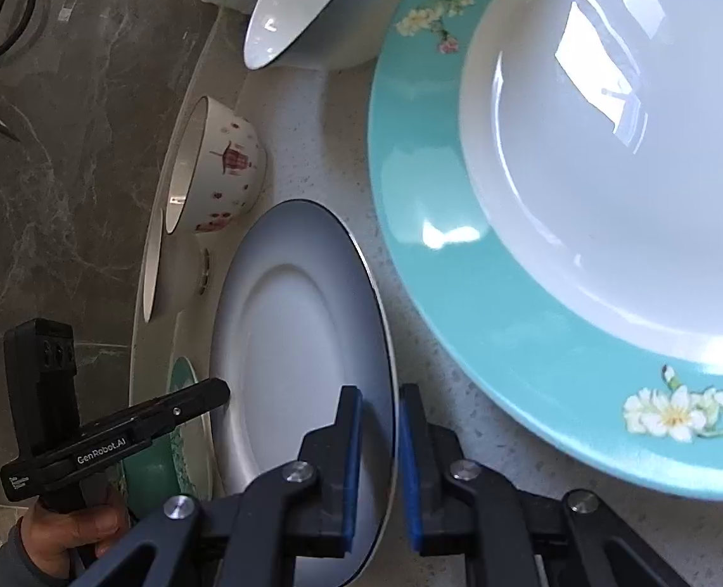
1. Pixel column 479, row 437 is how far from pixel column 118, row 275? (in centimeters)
48.7
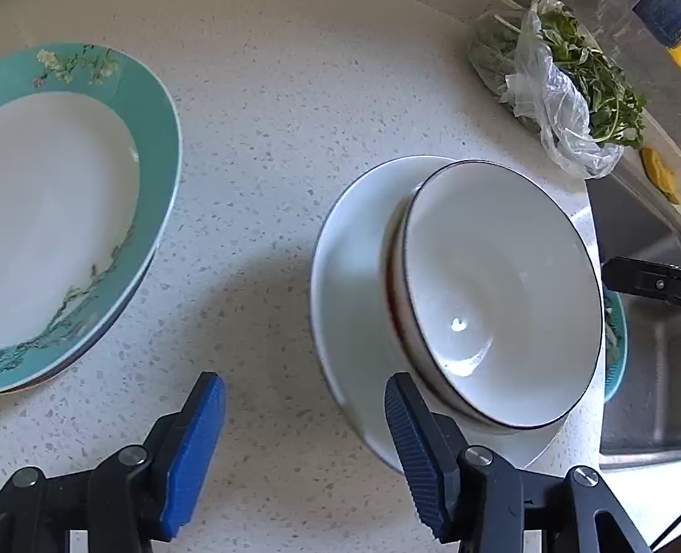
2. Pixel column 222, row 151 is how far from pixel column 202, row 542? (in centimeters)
27.8
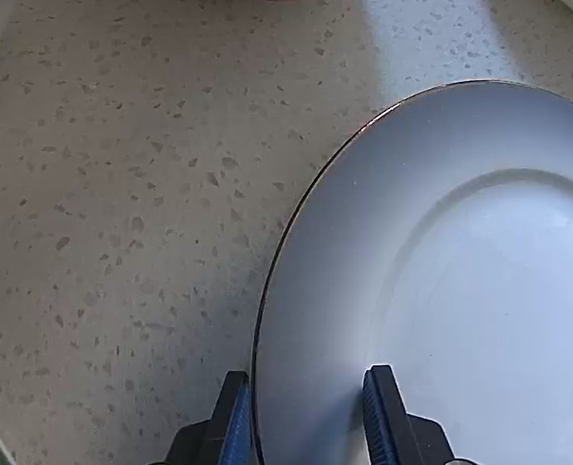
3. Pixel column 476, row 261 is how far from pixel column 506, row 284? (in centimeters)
1.3
